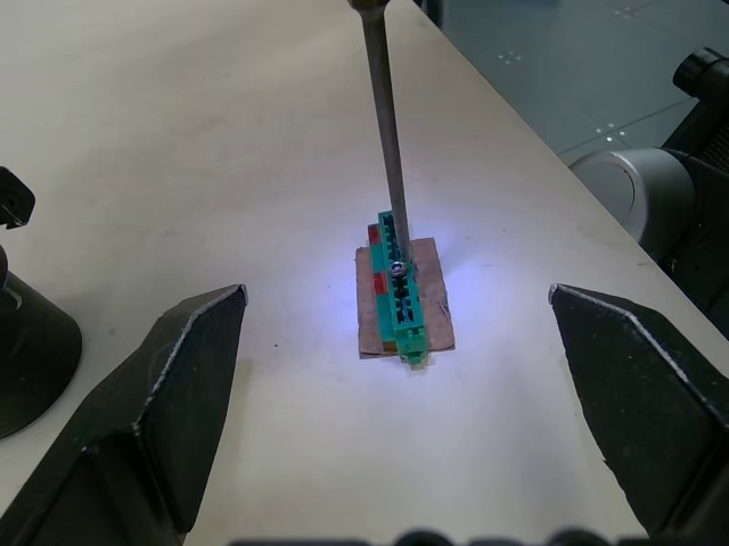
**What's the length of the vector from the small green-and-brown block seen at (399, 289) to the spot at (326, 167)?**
6.9 centimetres

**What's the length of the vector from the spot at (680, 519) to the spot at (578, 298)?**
4.2 centimetres

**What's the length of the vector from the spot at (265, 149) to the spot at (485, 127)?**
8.8 centimetres

